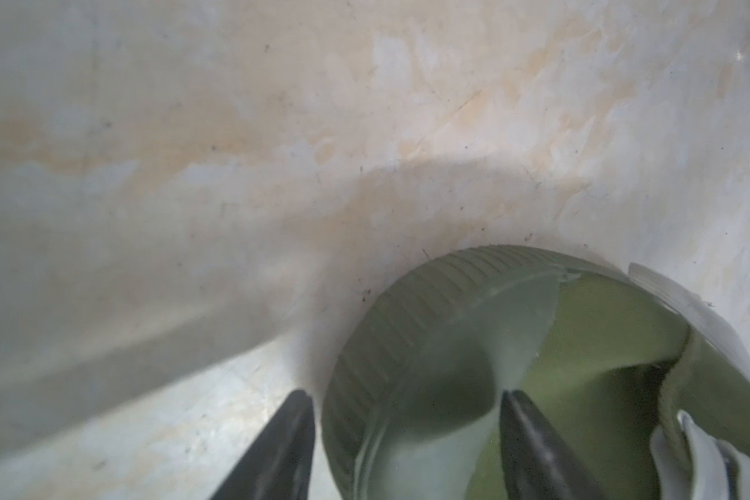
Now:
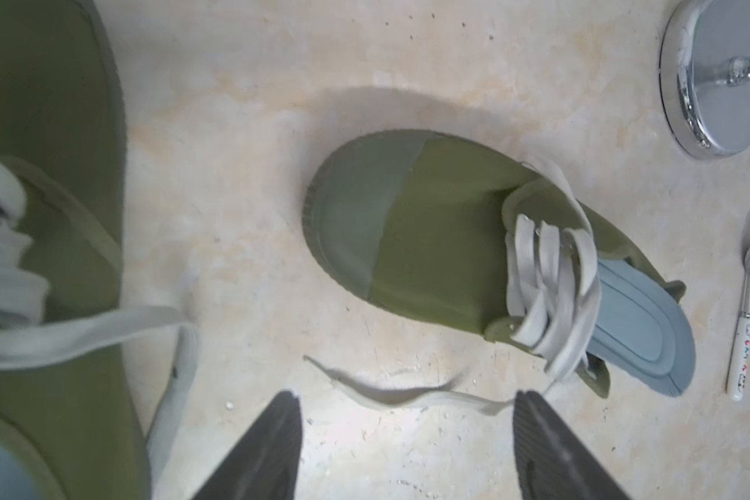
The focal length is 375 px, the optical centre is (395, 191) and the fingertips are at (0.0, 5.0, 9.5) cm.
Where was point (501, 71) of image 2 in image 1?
[586, 2]
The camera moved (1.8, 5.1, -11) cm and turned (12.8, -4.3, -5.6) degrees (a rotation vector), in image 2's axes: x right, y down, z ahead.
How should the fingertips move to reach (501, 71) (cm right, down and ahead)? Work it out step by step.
Match in image 1: (586, 2)
Lens distortion: small
With the camera's turn undone = (586, 2) rotated by (-12.8, 4.3, 5.6) degrees = (620, 112)
Disparity in x = 620 - 501 = 119 px
Pixels from centre = 620 - 395 = 225 px
Depth = (focal length * move right - pixels from centre * move ahead) / disparity = (375 * 1.8 - 225 * (-11)) / 119 = (675 - (-2475)) / 119 = 3150 / 119 = 26.5 cm
Right of the camera ~ 7.5 cm
Down from the camera ~ -8.0 cm
From the fingertips = (right, down, depth) - fingertips = (7.5, -8.0, 26.5) - (0.0, 5.0, 9.5) = (7.5, -13.0, 17.0) cm
If I closed now, would that point be between the fingertips? no
